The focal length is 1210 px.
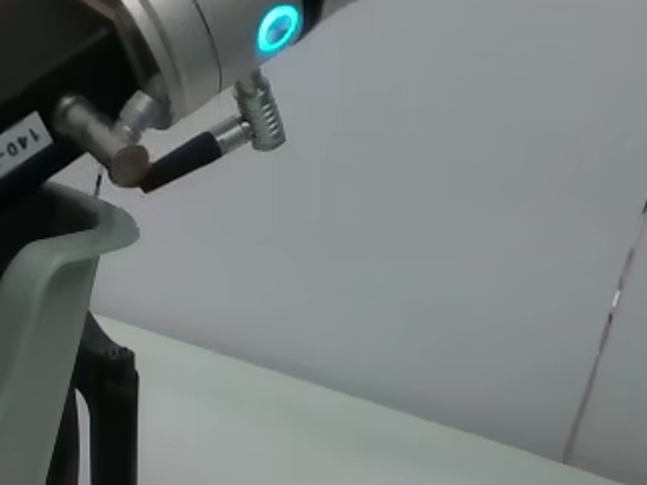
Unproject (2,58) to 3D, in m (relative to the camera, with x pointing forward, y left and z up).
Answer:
(0.277, 0.072, 0.041)

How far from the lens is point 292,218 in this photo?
876 millimetres

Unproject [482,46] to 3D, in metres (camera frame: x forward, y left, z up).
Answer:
(0.835, -0.107, 0.132)

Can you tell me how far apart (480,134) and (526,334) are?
144 millimetres

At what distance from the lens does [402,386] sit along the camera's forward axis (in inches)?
34.60

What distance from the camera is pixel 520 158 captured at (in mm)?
840

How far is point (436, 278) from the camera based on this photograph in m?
0.86

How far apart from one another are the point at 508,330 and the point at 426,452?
0.405ft

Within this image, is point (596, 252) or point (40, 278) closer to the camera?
point (40, 278)

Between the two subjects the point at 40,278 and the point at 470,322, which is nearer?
the point at 40,278

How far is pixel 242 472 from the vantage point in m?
0.67

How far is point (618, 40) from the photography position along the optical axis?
81.8 centimetres

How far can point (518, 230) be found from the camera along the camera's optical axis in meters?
0.85

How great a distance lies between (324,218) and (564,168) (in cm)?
17.0

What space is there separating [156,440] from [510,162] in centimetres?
31.9

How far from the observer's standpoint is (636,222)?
831 mm

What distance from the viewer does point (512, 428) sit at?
867 mm

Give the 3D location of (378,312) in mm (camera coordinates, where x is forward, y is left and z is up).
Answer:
(874, -40, -50)

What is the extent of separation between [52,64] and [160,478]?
39.8cm

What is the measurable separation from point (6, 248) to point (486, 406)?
0.60m
